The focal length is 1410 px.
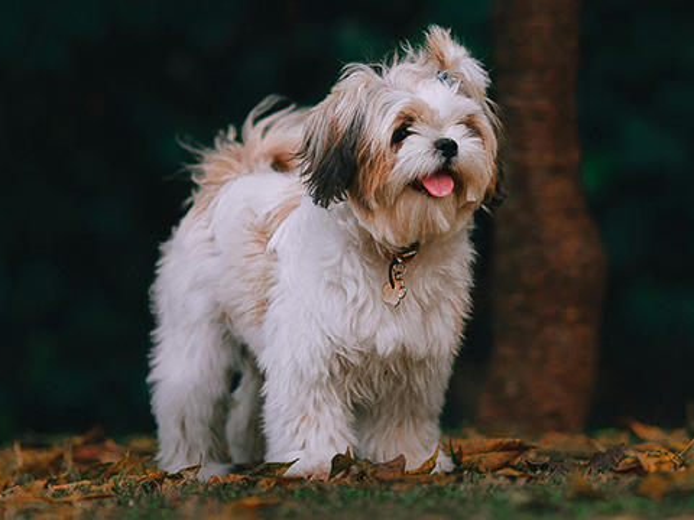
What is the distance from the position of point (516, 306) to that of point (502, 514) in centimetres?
365

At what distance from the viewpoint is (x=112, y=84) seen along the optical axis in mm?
8850

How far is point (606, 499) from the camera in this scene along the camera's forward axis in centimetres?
377

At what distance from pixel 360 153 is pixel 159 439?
1.86 metres

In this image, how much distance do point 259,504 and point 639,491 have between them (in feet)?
3.40

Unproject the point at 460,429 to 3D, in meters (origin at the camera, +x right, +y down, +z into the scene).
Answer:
(0.58, 0.87, 7.22)

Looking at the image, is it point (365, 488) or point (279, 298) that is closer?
point (365, 488)

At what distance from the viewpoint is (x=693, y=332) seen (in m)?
8.79

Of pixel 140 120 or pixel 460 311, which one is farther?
pixel 140 120

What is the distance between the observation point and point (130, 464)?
18.7 ft

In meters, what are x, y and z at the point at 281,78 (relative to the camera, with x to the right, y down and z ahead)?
(-0.40, -1.10, 8.59)

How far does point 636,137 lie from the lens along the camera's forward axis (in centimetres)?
825

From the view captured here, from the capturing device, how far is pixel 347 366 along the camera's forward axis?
5024 millimetres

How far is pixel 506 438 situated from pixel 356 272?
1538 millimetres

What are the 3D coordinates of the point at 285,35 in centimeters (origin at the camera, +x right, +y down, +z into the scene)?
(-38, -138, 865)

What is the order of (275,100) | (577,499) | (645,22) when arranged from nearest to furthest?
(577,499) < (275,100) < (645,22)

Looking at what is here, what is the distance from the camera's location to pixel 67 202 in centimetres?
902

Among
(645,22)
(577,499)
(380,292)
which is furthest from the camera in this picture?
(645,22)

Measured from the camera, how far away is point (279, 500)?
13.1 ft

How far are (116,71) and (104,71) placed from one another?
2.9 inches

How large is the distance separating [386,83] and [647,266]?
4355 mm

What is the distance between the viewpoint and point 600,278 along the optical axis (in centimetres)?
719

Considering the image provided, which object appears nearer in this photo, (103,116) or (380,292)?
(380,292)
